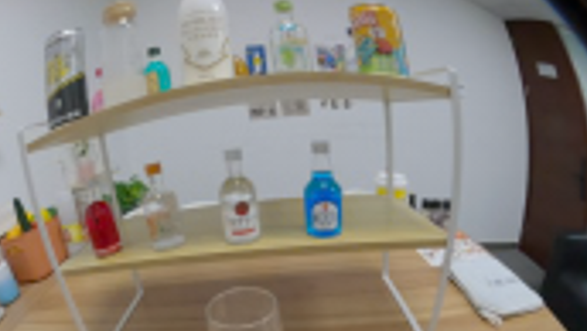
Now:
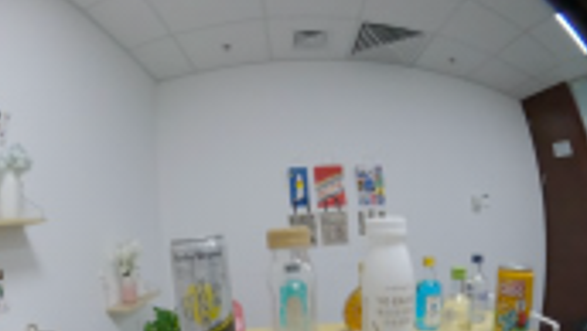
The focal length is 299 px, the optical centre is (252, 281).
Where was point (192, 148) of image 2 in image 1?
[150, 38]
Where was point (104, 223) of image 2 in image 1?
hidden
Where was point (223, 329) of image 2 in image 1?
[69, 82]
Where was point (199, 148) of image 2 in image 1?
[156, 37]
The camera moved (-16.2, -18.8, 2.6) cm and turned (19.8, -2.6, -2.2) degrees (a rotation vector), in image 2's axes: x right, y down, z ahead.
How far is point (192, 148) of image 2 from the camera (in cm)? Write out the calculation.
Same point in image 1: (150, 38)
Lens distortion: too large to triangulate
Depth ≈ 202.3 cm
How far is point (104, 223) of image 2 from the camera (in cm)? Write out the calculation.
Same point in image 1: hidden, so can't triangulate
Depth ≈ 139.3 cm
